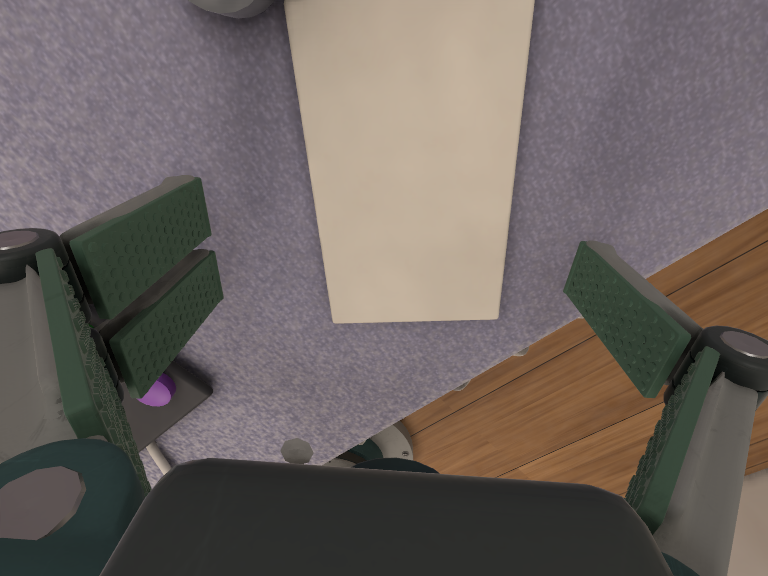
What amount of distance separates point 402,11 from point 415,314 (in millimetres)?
146

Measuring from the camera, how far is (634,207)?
19.3cm

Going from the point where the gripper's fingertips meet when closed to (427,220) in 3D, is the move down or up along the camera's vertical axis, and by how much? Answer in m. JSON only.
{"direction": "up", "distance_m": 0.019}

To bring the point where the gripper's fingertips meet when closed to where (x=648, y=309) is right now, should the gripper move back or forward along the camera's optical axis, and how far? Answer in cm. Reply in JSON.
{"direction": "back", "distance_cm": 5.2}

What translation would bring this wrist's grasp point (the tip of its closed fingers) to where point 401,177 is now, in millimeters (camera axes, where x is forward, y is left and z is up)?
(10, -5, 38)

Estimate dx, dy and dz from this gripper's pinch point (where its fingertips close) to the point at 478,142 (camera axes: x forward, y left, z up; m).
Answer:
(0.001, -0.040, 0.052)

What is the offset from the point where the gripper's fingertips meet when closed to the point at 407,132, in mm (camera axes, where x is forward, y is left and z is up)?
(0, -7, 56)

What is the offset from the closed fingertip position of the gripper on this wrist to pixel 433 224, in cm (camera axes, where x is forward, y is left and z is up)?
(2.2, -2.2, 1.7)

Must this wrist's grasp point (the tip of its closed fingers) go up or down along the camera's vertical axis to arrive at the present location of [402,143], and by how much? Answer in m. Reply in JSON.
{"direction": "up", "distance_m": 0.052}

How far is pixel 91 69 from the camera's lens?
0.558 ft

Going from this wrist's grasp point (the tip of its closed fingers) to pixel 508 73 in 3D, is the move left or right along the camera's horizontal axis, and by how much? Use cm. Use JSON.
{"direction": "right", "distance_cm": 4.9}

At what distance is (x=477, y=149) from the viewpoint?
177 millimetres

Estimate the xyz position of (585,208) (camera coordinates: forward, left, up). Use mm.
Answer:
(194, -103, 40)

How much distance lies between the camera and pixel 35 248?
0.096 meters

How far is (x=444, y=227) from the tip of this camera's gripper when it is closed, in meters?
0.039

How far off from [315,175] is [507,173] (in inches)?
3.66

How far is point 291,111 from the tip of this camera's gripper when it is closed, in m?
0.081

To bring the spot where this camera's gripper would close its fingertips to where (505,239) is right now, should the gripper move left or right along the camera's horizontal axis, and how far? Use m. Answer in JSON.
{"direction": "right", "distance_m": 0.060}

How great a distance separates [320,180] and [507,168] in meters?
0.090

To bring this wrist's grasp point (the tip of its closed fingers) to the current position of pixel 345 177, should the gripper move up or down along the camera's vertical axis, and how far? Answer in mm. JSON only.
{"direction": "up", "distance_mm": 39}
